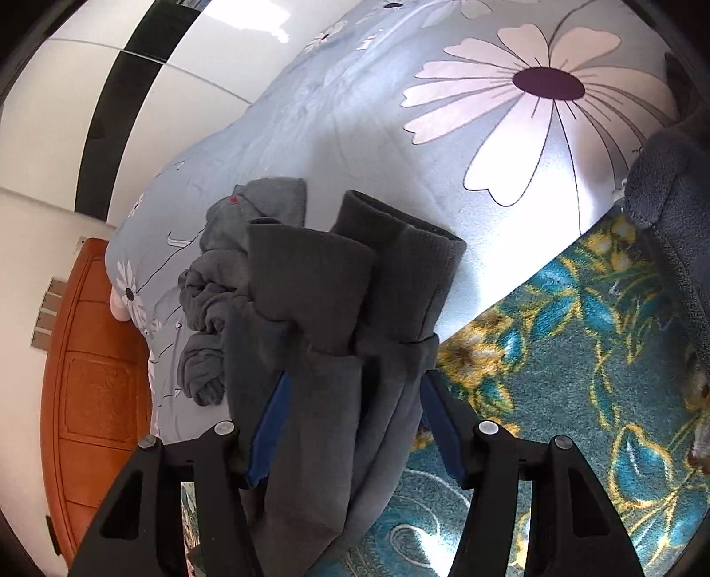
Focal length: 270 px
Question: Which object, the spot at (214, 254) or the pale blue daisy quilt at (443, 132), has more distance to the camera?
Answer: My answer is the spot at (214, 254).

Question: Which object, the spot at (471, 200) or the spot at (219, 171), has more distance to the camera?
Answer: My answer is the spot at (219, 171).

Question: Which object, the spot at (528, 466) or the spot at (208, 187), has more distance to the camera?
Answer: My answer is the spot at (208, 187).

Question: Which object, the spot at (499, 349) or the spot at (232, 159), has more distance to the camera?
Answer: My answer is the spot at (232, 159).

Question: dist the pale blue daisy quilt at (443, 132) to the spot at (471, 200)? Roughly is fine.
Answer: Just about 6cm.

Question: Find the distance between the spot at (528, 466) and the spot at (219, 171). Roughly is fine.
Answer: They're about 86cm apart.

